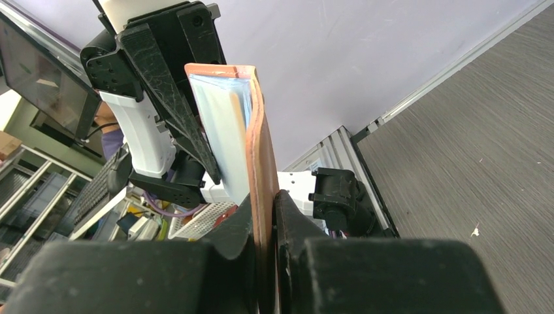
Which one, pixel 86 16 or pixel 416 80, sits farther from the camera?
pixel 416 80

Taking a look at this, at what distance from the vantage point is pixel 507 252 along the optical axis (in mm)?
355

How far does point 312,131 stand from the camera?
30.43 inches

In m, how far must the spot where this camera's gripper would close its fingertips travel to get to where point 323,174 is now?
0.334

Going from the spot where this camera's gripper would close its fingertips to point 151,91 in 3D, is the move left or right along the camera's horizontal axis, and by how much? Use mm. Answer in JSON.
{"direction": "left", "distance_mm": 93}

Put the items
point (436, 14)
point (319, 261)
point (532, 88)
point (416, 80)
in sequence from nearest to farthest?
point (319, 261) < point (532, 88) < point (436, 14) < point (416, 80)

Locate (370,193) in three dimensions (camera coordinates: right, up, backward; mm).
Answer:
(195, -66, -566)

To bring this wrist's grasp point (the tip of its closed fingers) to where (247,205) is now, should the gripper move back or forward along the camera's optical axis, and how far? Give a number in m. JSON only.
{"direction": "back", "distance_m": 0.037}

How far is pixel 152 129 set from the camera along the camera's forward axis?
392 mm

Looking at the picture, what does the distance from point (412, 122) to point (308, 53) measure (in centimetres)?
27.1

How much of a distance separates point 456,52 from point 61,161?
4378 mm

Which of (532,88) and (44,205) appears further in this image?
(44,205)

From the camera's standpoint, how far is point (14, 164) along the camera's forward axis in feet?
10.814

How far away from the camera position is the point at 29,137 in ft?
11.628

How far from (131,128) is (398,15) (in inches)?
22.48

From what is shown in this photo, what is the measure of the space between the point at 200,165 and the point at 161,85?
0.305m

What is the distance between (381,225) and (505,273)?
0.613ft

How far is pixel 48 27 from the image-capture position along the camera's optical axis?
0.557 metres

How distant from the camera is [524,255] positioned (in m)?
0.342

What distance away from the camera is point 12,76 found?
59.7 cm

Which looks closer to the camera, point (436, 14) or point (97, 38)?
point (97, 38)

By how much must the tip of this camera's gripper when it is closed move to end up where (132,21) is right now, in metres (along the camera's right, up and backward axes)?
(-0.103, 0.122, -0.060)

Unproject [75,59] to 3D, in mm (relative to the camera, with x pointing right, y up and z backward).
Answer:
(-412, 209, -581)

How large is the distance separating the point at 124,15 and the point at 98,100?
36.2 cm

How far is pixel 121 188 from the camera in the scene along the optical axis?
56.7 centimetres

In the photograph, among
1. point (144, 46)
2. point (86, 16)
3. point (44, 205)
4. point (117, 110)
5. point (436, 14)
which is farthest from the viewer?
point (44, 205)

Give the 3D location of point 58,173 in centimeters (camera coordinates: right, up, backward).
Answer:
(-272.7, -16.6, -354.6)
